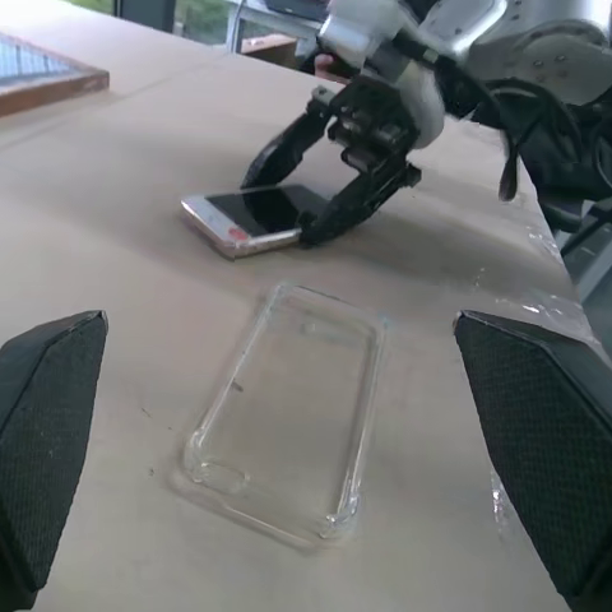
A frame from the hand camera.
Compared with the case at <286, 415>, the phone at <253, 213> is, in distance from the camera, farther.
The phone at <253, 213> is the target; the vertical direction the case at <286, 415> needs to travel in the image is up.
